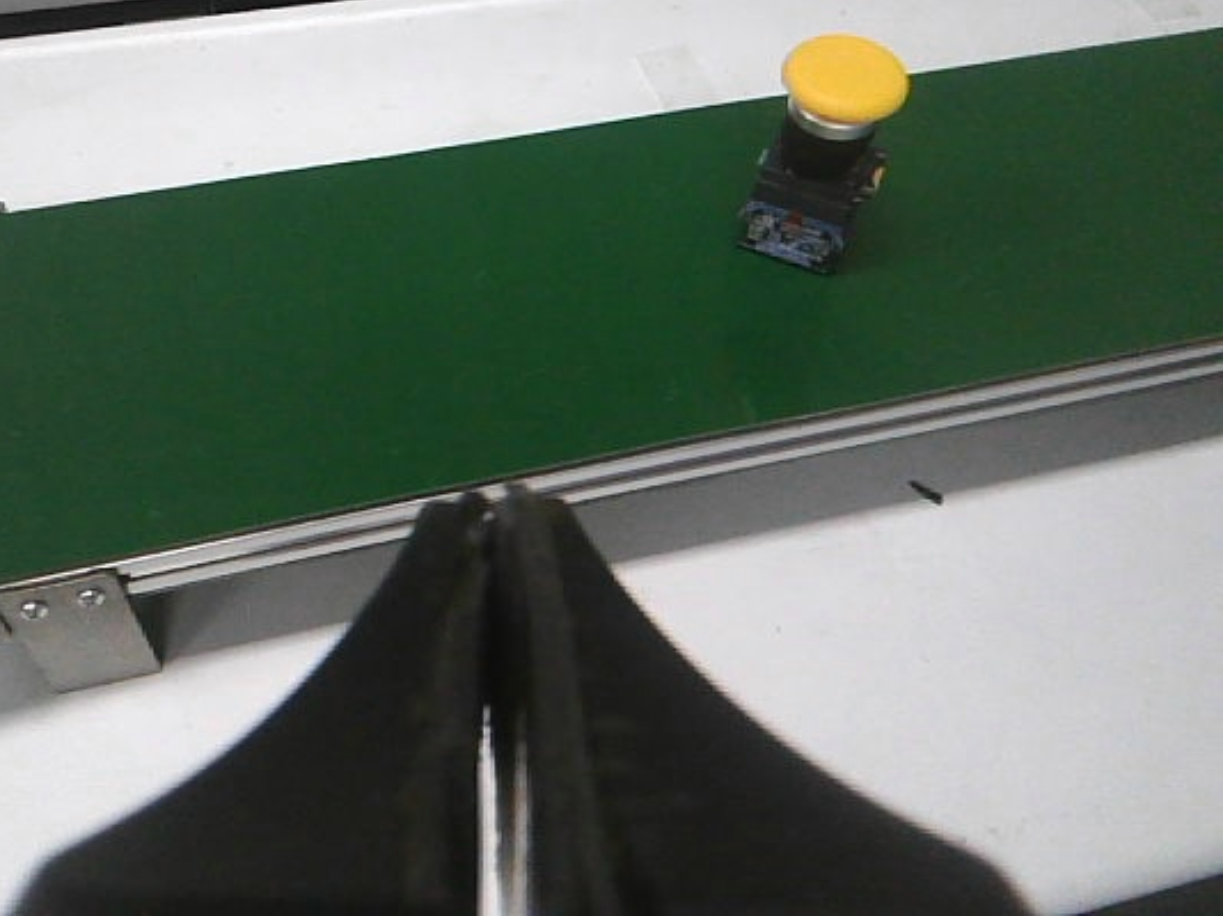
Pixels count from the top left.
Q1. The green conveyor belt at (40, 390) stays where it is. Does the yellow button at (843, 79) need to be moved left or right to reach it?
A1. left

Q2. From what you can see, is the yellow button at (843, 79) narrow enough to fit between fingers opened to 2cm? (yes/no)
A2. no

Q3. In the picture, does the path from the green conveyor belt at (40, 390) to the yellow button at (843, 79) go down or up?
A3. up

